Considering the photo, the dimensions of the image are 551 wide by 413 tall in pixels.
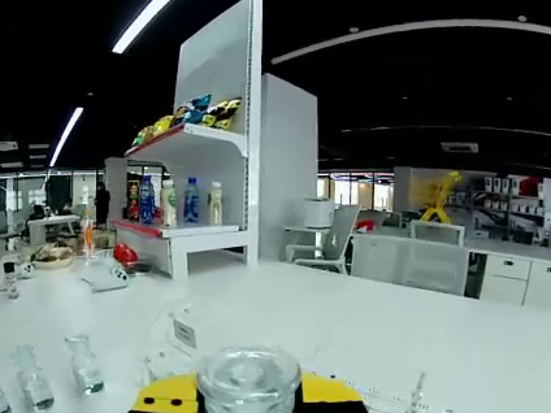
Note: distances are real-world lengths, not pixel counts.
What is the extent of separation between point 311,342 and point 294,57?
10.591 ft

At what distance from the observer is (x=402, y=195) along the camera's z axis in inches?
211.69

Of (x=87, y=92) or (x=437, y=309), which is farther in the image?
(x=87, y=92)

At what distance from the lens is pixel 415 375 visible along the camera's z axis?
344mm

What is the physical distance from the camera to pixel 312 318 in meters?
0.595

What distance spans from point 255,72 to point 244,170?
462 mm

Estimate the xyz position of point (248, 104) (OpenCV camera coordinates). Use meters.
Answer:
(-0.105, -0.435, 1.100)

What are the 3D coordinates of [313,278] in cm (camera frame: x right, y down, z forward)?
(13.6, 24.8, 92.3)

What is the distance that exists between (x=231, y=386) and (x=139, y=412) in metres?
0.034

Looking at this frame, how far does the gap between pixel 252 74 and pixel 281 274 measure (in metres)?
0.850

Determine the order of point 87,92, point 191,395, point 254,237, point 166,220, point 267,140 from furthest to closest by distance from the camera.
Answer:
point 87,92 → point 267,140 → point 254,237 → point 166,220 → point 191,395

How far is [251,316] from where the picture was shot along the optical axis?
599 mm

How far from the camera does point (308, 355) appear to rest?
1.424 ft

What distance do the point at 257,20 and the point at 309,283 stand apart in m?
1.214

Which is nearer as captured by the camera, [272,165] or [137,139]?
[137,139]

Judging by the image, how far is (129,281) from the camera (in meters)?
0.780

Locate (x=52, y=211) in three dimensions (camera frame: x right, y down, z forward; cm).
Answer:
(-536.2, -8.8, 502.1)

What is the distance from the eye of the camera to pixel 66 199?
5317mm

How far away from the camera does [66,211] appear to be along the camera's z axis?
5292 millimetres

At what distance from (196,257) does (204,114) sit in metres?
0.639

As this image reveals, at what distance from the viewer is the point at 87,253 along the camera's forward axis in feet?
3.323

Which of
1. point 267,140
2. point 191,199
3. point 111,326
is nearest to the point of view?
point 111,326
